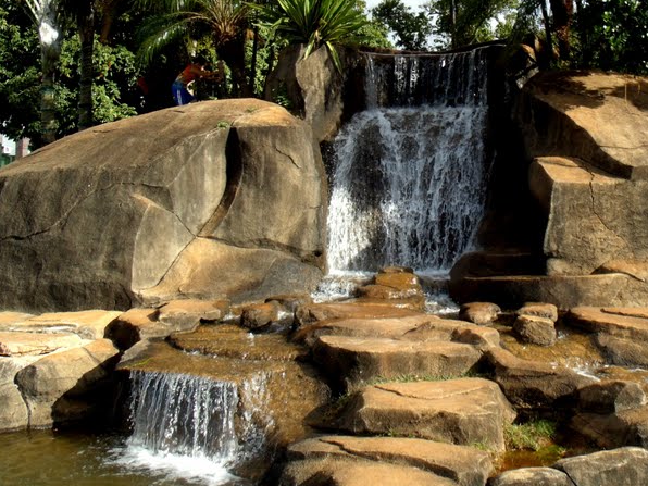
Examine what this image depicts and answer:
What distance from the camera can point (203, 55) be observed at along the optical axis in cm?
2174

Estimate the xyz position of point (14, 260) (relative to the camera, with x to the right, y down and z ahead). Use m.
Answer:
(-4.05, 0.22, 12.02)

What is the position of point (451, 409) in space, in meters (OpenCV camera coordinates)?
(1.01, 1.31, 7.01)

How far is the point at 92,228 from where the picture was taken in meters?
11.7

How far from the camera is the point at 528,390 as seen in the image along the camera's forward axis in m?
7.86

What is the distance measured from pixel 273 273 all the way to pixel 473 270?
275 centimetres

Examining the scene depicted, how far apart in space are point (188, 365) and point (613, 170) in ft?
19.7

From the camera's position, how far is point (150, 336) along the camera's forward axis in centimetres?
990

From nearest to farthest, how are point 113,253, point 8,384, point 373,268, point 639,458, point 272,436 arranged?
point 639,458
point 272,436
point 8,384
point 113,253
point 373,268

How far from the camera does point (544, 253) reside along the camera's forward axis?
35.3 feet

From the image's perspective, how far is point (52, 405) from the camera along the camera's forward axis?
933 centimetres

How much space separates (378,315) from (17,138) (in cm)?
1755

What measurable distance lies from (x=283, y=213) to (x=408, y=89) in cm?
506

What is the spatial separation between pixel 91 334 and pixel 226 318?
155 centimetres

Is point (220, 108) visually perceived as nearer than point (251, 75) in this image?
Yes

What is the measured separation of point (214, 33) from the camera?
58.8 feet

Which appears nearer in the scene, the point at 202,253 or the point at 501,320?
the point at 501,320

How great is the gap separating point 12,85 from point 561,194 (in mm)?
16708

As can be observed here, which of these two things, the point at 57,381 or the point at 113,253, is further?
the point at 113,253

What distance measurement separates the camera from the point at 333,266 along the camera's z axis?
544 inches

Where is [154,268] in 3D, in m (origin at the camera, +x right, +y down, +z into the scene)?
(-2.18, 0.32, 11.72)

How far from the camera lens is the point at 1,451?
27.9ft

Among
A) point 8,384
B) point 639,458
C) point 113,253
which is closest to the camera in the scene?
point 639,458
